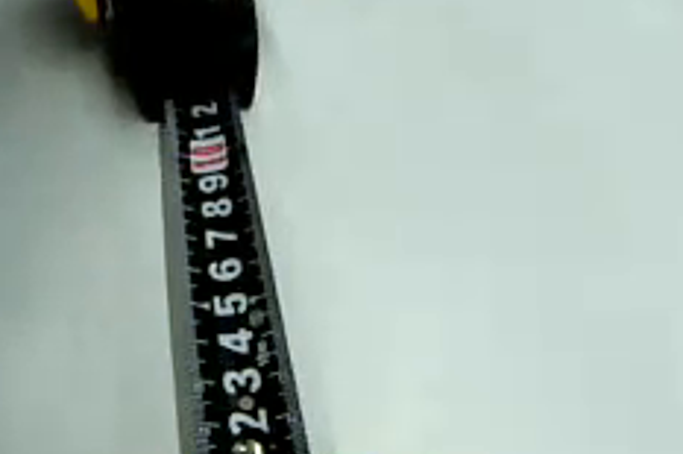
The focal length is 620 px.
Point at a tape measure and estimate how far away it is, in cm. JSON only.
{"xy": [238, 399], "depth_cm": 12.8}
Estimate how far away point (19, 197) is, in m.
0.184
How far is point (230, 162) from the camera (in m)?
0.178
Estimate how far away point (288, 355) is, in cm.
13.8
